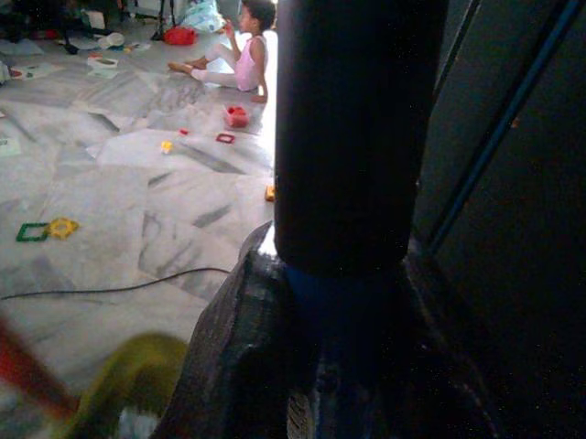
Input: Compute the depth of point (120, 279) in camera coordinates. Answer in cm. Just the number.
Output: 97.0
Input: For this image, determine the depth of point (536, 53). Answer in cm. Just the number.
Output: 30.9
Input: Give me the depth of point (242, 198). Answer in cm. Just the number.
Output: 131.4
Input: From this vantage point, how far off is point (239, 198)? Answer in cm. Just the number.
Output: 131.1
